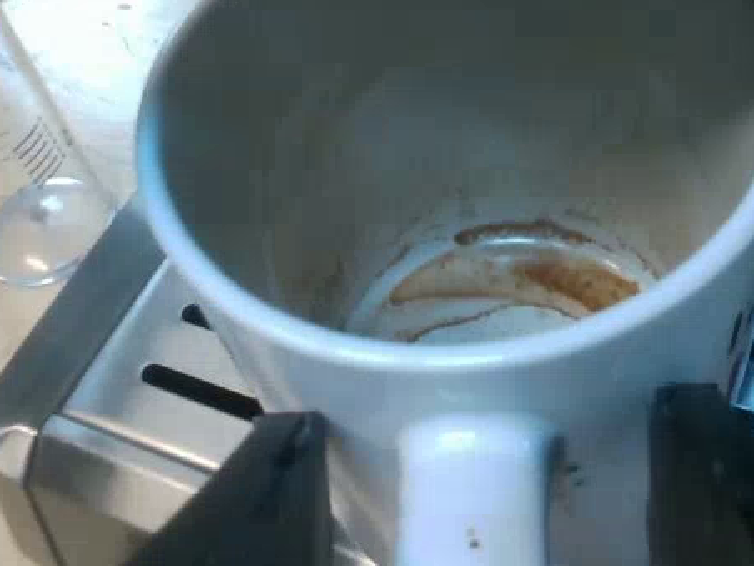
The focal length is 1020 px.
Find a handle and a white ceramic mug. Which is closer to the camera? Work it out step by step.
Handle: at (471, 550), depth ≈ 10.3 cm
White ceramic mug: at (459, 77), depth ≈ 18.0 cm
Compare the depths: 10.3 < 18.0
Closer: handle
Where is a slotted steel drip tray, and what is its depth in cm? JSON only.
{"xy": [107, 419], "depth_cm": 21.0}
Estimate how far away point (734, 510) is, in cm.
9.6
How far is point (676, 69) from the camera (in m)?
0.159
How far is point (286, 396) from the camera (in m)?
0.126
